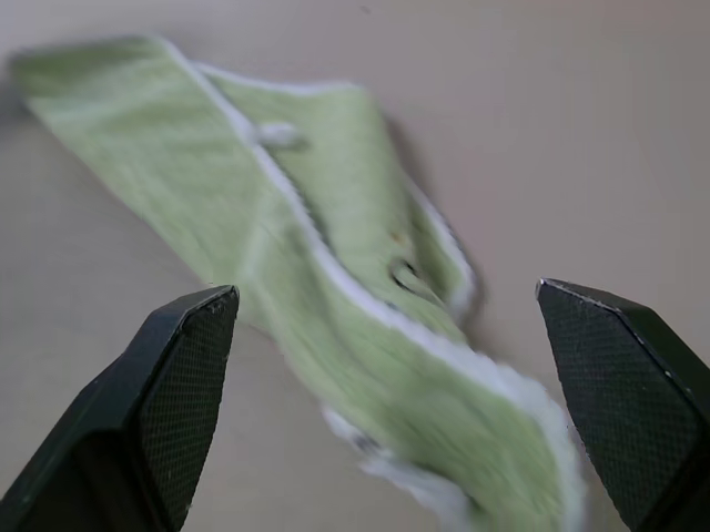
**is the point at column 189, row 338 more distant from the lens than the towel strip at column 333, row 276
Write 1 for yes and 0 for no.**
0

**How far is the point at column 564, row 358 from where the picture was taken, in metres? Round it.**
The point at column 564, row 358 sits about 0.09 metres away.

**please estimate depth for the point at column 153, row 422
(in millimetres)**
The point at column 153, row 422 sits about 61 millimetres away.

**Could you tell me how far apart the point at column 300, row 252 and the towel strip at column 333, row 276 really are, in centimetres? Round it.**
Straight line: 2 centimetres.

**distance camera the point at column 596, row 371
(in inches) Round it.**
3 inches or so.

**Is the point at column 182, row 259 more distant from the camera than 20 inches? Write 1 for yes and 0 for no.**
0

